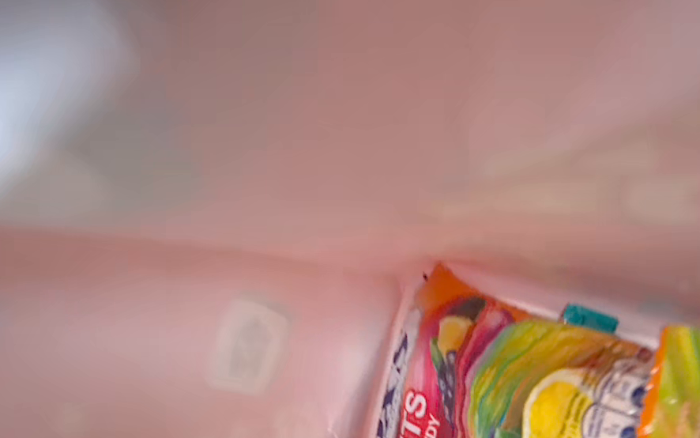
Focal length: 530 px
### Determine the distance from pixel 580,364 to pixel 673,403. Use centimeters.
Around 2.2 cm, point to point.

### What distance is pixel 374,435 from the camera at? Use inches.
Close to 7.6 in.

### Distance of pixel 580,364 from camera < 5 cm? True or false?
False.

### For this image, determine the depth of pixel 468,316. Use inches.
6.1 in from the camera.

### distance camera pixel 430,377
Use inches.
Roughly 6.3 in from the viewpoint.

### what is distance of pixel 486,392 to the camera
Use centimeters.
Looks like 13.1 cm.

